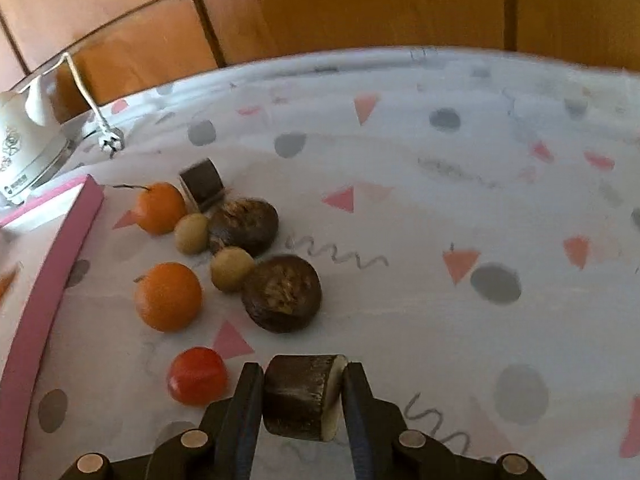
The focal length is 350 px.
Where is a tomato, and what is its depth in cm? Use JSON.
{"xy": [197, 373], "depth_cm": 15.2}
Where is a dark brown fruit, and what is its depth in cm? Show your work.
Pixel: (282, 294)
Endpoints: (245, 308), (319, 281)
Apparent size = √((319 − 245)² + (308 − 281)²) = 79 px
Actual size ≈ 4.0 cm
Distance from the camera = focal length × actual size ÷ apparent size = 350 × 4.0 ÷ 79 = 17.7 cm
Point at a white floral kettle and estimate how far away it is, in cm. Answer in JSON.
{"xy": [18, 140], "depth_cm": 35.4}
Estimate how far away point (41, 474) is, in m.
0.14
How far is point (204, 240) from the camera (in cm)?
22.6
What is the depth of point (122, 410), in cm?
16.6
